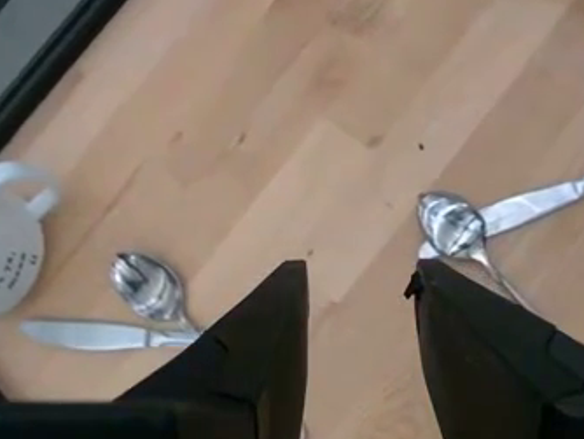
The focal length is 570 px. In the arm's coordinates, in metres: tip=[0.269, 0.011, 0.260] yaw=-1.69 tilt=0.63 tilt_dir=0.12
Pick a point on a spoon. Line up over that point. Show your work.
Spoon: pixel (457, 226)
Going straight down, the gripper lands at: (394, 325)
Gap right in the picture: about 0.043 m
Gap up in the picture: about 0.062 m
Picture right, in the arm's axes = (cos(yaw), sin(yaw)) = (cos(-1.69), sin(-1.69)) = (-0.119, -0.993)
Picture up, in the arm's axes = (-sin(yaw), cos(yaw)) = (0.993, -0.119)
Move = gap right * picture right + gap up * picture up = 0.043 * (-0.119, -0.993) + 0.062 * (0.993, -0.119) = (0.056, -0.050) m
New position = tip + move = (0.269, 0.011) + (0.056, -0.050) = (0.325, -0.039) m
Distance to move = sqrt(0.056^2 + (-0.050)^2) = 0.075 m
Lined up before the move (within 0.02 m)? 0.075 >= 0.02, so no
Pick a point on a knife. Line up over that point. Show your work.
Knife: pixel (90, 334)
Going straight down, the gripper lands at: (394, 325)
Gap right in the picture: about -0.219 m
Gap up in the picture: about -0.005 m
Picture right, in the arm's axes = (cos(yaw), sin(yaw)) = (cos(-1.69), sin(-1.69)) = (-0.119, -0.993)
Picture up, in the arm's axes = (-sin(yaw), cos(yaw)) = (0.993, -0.119)
Move = gap right * picture right + gap up * picture up = -0.219 * (-0.119, -0.993) + (-0.005) * (0.993, -0.119) = (0.021, 0.218) m
New position = tip + move = (0.269, 0.011) + (0.021, 0.218) = (0.290, 0.229) m
Distance to move = sqrt(0.021^2 + 0.218^2) = 0.219 m
Lined up before the move (within 0.02 m)? 0.219 >= 0.02, so no
